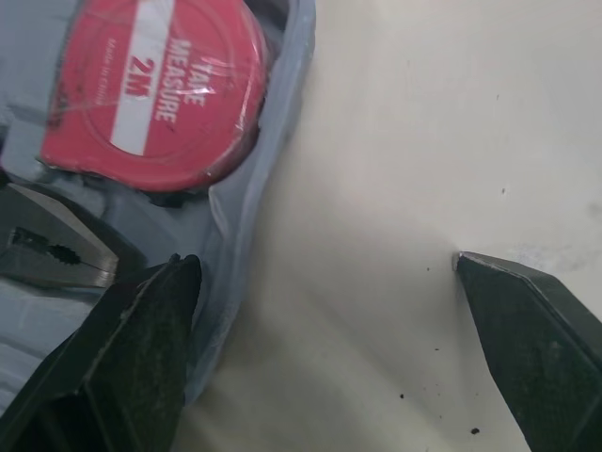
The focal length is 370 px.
Is the spot at (x=297, y=396) more in the foreground than the spot at (x=251, y=72)? (yes/no)
no

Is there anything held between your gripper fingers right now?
No, nothing is held between my fingers.

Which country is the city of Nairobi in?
Kenya

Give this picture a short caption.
Open gripper over a container's edge

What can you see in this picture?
Two dark gripper fingers reach over a pale, speckled surface, with a grey plastic container on the left holding a red tape measure and part of a metal tool.

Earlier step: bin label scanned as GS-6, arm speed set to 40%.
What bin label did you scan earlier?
GS-6

Estimate the distance from the camera to the red tape measure at (x=155, y=88).
8.5 cm

Based on this photo, what's the distance between the spot at (x=354, y=359) and the spot at (x=15, y=308)?
9.4 cm

